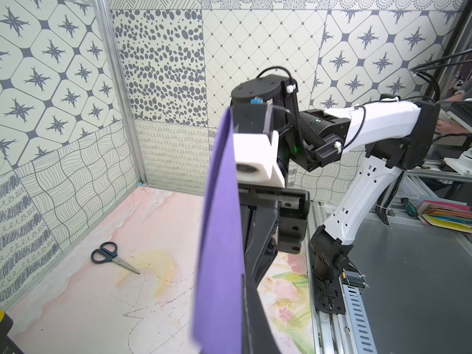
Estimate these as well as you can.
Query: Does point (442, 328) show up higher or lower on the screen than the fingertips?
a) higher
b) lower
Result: b) lower
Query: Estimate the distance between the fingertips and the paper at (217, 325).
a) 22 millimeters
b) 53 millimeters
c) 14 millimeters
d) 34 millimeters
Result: d) 34 millimeters
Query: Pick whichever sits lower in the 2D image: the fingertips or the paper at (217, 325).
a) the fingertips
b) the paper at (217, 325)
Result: b) the paper at (217, 325)
